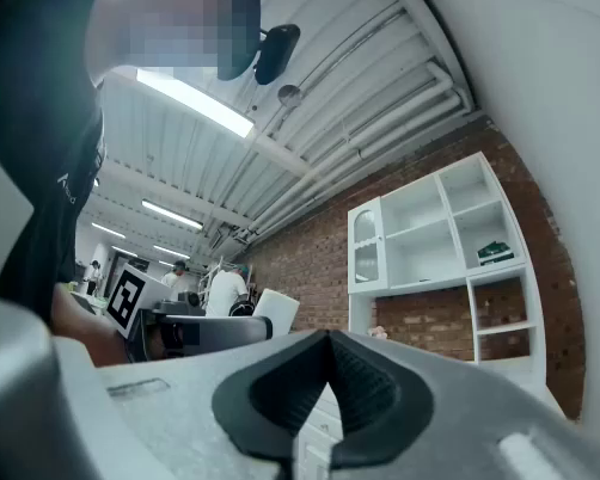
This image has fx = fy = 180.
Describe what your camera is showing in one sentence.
A dark gripper points into a large room with a shelving unit against a brick wall, pipes and strip lights along the ceiling, and several people on the left.
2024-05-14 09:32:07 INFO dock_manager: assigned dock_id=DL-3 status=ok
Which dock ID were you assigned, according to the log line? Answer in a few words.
DL-3
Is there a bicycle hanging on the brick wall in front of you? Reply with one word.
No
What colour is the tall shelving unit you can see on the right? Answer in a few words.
It is white.
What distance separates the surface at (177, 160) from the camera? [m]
2.56 meters
